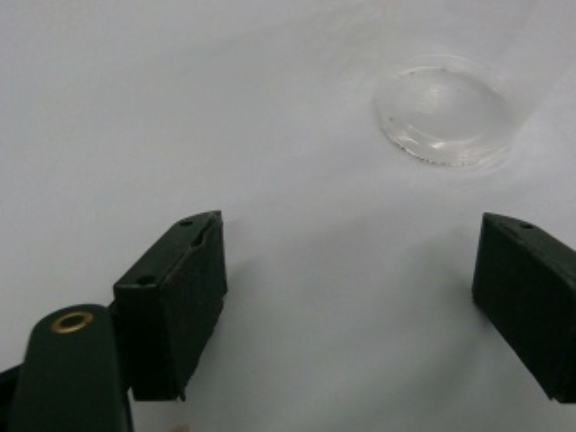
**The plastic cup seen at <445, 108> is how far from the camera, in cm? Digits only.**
13.1

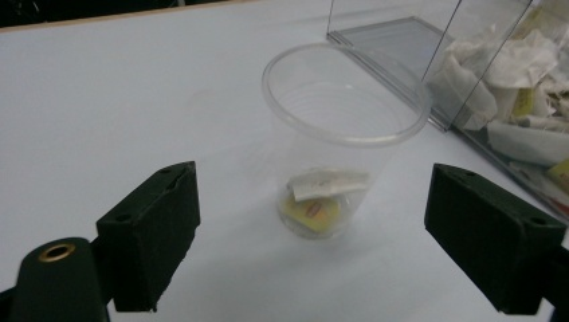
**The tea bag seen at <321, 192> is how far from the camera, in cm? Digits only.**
13.7

